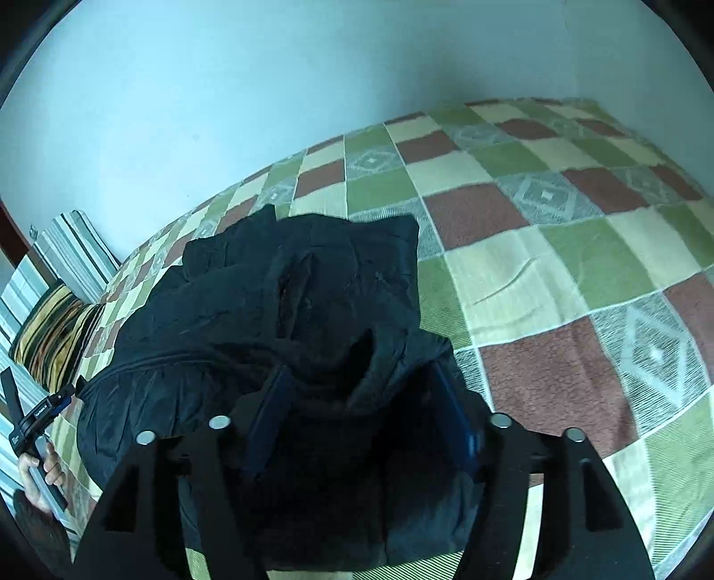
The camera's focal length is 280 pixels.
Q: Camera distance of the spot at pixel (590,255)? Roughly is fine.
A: 0.19 metres
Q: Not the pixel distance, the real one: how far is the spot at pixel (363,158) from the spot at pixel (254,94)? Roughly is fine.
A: 0.39 metres
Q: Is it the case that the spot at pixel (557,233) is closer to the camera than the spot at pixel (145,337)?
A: yes
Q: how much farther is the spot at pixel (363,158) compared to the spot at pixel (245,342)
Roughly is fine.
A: 0.23 metres
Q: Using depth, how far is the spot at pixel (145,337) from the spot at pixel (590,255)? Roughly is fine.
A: 0.55 metres
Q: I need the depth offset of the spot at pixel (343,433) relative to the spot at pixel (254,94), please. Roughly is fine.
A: -0.38 metres
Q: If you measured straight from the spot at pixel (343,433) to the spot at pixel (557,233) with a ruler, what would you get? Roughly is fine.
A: 0.26 metres
